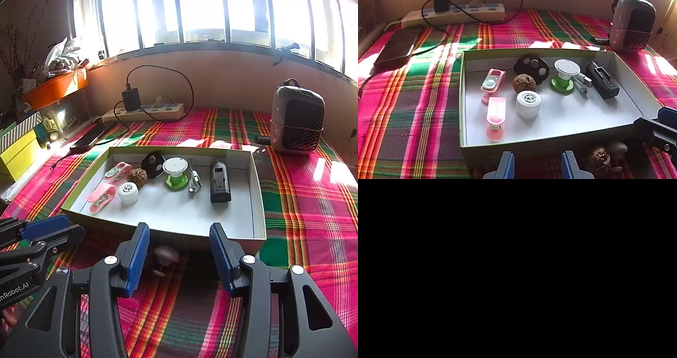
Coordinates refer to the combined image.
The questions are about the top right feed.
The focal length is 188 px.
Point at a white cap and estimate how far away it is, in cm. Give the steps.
Location: (528, 103)
Edges: (528, 90), (528, 120)
Size in the image = 120 - 90 = 30 px
True size: about 3.2 cm
Distance = focal length * true size / size in the image = 188 * 3.2 / 30 = 20.1 cm
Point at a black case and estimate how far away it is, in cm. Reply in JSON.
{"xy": [602, 83], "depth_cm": 24.8}
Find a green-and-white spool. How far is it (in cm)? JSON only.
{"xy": [564, 76], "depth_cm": 23.3}
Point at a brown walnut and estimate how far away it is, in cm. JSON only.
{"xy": [524, 83], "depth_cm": 21.1}
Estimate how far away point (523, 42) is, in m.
0.33
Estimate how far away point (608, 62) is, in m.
0.30
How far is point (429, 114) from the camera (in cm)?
18.7
